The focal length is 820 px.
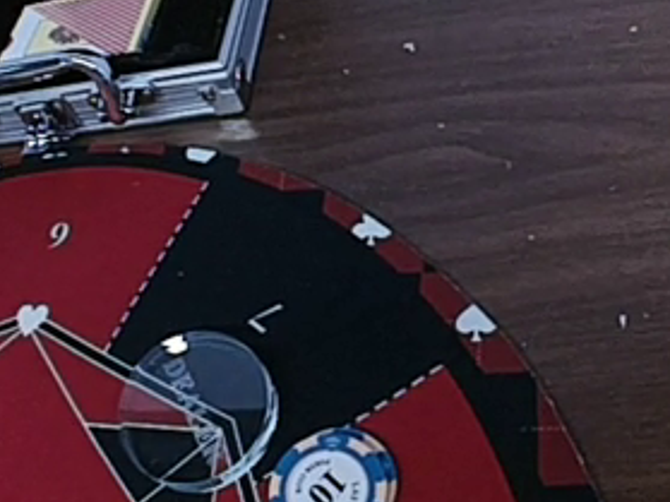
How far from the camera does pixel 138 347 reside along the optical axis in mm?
319

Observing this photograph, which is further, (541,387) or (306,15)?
(306,15)

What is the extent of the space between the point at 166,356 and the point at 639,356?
17.4 cm

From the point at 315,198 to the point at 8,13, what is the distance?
9.63 inches

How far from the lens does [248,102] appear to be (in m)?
0.383

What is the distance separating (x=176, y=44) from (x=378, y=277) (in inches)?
6.42

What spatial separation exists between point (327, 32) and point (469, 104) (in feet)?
0.303

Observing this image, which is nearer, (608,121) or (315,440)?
(315,440)

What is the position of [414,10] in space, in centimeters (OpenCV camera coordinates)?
(3.8, -11.9, 39.2)

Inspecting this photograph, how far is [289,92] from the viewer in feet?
1.246

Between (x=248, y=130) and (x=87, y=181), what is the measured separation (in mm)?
82

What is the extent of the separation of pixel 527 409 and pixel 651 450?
0.044m

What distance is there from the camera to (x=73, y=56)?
1.158 ft

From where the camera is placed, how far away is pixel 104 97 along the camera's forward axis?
36.0 cm

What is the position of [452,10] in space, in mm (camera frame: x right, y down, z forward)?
(57, -118, 385)

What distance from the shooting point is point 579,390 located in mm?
266

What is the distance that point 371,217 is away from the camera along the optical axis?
0.326 metres

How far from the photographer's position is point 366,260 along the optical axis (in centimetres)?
31.4

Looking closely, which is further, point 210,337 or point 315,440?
point 210,337

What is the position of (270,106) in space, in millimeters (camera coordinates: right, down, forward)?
(-31, -67, 378)

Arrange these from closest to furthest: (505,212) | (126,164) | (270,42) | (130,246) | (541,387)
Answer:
(541,387) < (505,212) < (130,246) < (126,164) < (270,42)

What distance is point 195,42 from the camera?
38.6cm

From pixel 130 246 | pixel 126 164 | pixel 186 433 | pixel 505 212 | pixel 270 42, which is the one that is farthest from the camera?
pixel 270 42
